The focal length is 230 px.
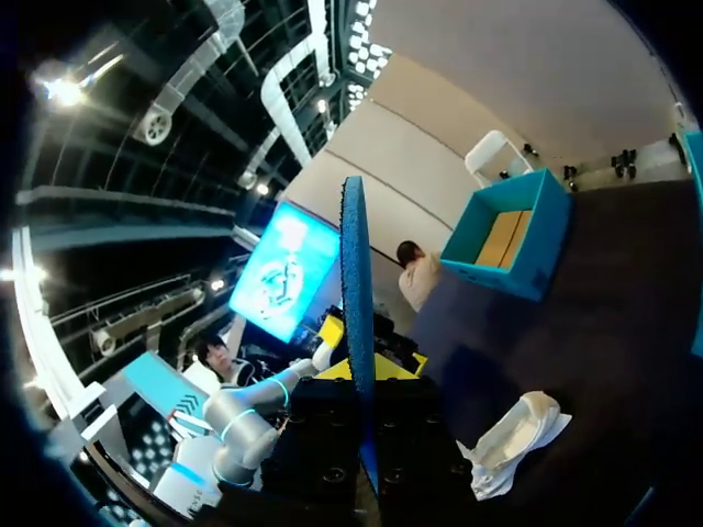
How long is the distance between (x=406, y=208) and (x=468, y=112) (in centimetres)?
113.8

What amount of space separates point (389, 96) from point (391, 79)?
0.747 ft

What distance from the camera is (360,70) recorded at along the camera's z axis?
13.830 feet

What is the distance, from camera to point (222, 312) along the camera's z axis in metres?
5.689

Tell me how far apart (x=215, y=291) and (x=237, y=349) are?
426.4 cm

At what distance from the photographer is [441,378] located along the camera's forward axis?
62.2cm

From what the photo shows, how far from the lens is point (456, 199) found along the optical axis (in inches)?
88.55

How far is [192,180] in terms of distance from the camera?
3534mm

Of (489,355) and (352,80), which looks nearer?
(489,355)

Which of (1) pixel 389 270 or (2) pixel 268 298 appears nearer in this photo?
(2) pixel 268 298

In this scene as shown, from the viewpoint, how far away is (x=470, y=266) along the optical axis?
551 mm

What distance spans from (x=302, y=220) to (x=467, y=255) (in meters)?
1.414

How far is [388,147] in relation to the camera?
2112 millimetres

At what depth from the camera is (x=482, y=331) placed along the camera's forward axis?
57.4 centimetres

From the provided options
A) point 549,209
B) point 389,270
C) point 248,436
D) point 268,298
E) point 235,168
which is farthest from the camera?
point 235,168

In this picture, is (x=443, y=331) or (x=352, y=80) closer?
(x=443, y=331)

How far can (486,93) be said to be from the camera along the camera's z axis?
1.080 metres

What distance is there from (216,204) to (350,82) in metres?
4.726

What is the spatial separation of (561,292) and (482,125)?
196.3cm

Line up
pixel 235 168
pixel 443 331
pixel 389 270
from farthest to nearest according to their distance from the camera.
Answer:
pixel 235 168 > pixel 389 270 > pixel 443 331

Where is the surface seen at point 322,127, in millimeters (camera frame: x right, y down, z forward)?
(-1267, -4004, 5554)

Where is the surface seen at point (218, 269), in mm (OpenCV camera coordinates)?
(-4148, -14, 5478)

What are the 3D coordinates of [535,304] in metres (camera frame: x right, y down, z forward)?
(0.397, 0.082, 0.438)
